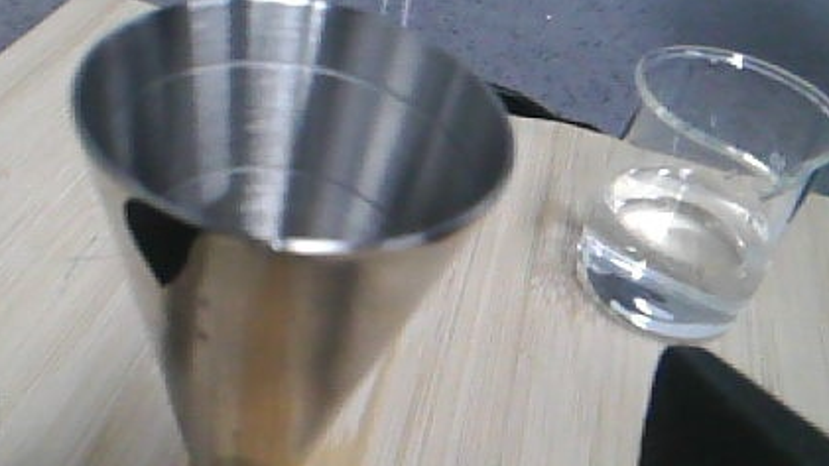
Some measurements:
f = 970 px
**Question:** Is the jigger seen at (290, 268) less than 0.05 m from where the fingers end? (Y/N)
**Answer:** Y

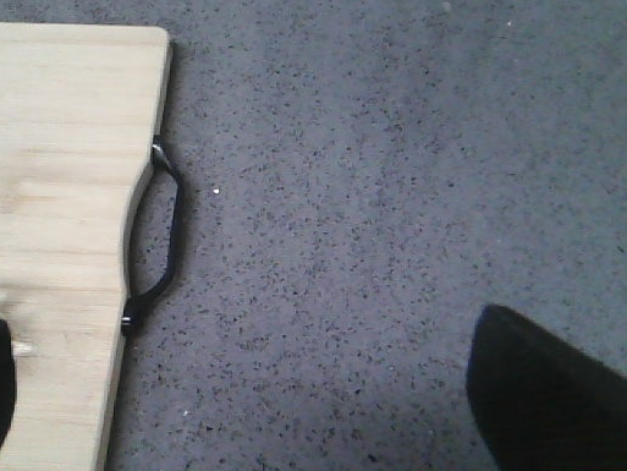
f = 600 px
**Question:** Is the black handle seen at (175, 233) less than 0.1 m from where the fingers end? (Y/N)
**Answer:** N

